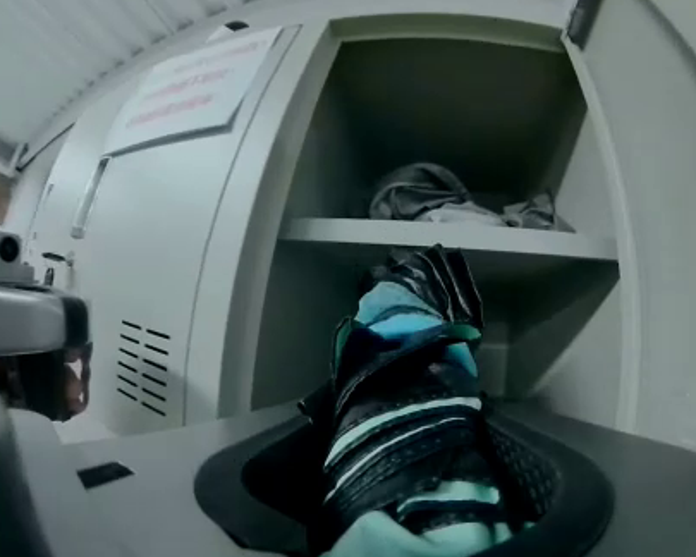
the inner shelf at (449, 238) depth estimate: 0.182 metres
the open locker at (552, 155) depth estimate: 0.267 metres
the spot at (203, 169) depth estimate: 0.197 metres
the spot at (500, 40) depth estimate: 0.177 metres
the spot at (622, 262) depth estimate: 0.106 metres
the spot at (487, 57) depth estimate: 0.201 metres
